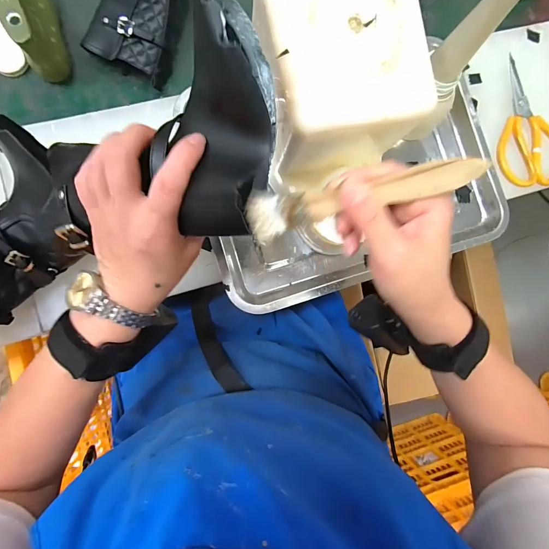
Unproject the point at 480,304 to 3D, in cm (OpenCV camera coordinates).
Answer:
(60.6, 8.7, 90.6)

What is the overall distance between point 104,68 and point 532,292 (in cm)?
178.5

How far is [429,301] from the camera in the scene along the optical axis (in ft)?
0.66

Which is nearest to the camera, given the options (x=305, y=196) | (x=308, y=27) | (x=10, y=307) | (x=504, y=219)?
(x=305, y=196)

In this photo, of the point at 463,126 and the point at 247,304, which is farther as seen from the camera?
the point at 463,126

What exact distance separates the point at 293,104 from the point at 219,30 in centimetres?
9.8

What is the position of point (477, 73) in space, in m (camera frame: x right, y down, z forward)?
(0.296, -0.294, 0.446)

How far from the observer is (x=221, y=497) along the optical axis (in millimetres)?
149

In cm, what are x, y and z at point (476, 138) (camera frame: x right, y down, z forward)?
(27.6, -18.5, 41.8)

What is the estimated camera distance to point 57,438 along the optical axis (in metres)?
0.25

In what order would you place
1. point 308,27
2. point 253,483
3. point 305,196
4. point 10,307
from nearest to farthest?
point 253,483 < point 305,196 < point 308,27 < point 10,307

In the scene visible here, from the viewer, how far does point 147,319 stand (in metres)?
0.26

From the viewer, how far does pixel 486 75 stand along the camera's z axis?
17.52 inches

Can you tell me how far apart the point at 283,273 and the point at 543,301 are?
1594 millimetres

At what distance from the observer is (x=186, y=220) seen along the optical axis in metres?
0.23

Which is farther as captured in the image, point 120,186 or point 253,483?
point 120,186

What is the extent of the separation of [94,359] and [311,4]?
31.5 cm

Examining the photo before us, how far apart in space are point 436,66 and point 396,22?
12.8cm

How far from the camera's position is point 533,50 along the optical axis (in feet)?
1.50

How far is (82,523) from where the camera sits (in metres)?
0.17

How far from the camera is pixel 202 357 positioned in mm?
408

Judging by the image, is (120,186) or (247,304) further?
(247,304)

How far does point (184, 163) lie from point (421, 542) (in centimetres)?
24.8
